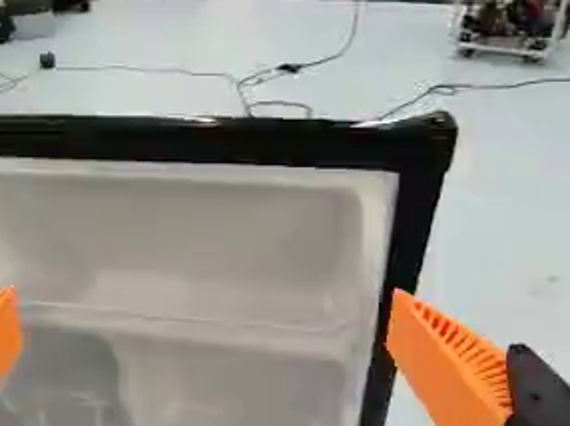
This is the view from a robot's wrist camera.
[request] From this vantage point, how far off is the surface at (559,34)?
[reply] About 2.70 m.
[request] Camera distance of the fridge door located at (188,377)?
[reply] About 0.46 m.
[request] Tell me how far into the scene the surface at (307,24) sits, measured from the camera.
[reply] About 3.51 m.
